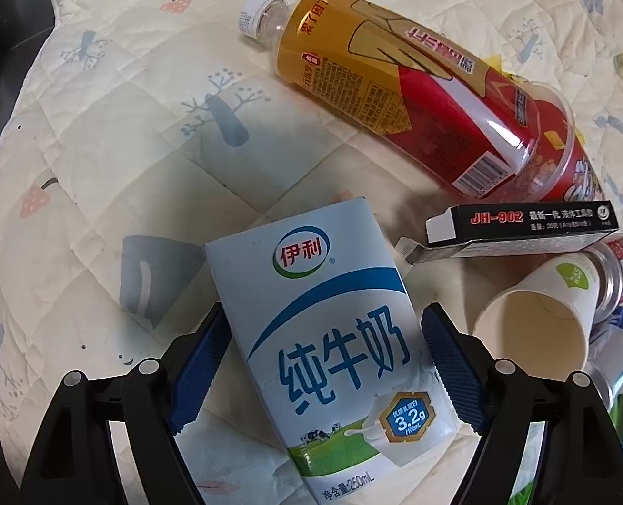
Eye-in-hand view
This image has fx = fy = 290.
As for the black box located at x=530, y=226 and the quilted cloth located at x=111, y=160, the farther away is the quilted cloth.
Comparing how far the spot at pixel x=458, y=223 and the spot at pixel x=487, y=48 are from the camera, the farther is the spot at pixel x=487, y=48.
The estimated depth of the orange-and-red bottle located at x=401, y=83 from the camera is 0.110 meters.
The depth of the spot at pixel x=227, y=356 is 0.123 meters.
